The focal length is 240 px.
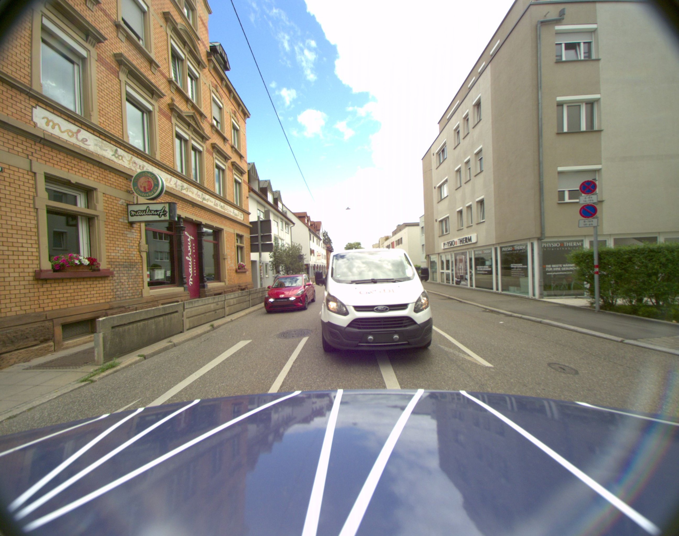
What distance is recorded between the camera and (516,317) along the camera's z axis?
750 centimetres

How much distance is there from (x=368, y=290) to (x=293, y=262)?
916 inches

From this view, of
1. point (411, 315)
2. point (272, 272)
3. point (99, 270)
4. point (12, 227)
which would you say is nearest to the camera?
point (411, 315)

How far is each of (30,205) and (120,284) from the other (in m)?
2.40

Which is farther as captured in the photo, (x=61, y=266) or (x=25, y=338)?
(x=61, y=266)

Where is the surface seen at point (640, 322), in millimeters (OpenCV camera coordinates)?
(7648, 1308, 6082)

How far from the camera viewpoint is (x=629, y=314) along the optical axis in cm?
666

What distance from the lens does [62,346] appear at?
16.9 feet

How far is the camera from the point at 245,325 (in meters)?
8.12

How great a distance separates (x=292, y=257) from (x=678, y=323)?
25970 mm

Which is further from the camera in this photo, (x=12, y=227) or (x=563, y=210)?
(x=563, y=210)

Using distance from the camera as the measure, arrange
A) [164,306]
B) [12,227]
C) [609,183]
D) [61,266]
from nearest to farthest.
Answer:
[12,227] < [61,266] < [164,306] < [609,183]

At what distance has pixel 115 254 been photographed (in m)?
6.29

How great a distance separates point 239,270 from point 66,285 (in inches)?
321

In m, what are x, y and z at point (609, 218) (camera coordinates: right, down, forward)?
(10.54, -2.03, 9.34)

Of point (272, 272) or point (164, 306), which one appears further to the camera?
point (272, 272)

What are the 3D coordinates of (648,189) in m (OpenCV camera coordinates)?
(11.97, -3.16, 9.27)

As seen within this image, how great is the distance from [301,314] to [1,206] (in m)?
7.37

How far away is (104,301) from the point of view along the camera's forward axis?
593 cm

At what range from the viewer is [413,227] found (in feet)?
151

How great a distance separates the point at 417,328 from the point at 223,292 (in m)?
10.4

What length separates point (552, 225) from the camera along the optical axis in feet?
30.8

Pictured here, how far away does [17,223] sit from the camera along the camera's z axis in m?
4.43
